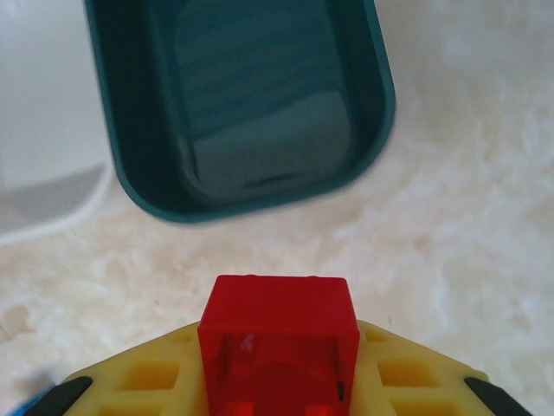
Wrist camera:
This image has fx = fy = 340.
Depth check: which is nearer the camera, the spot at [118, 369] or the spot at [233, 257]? the spot at [118, 369]
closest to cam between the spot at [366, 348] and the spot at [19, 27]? the spot at [366, 348]
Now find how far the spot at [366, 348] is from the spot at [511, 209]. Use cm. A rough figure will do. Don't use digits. twenty-one centimetres
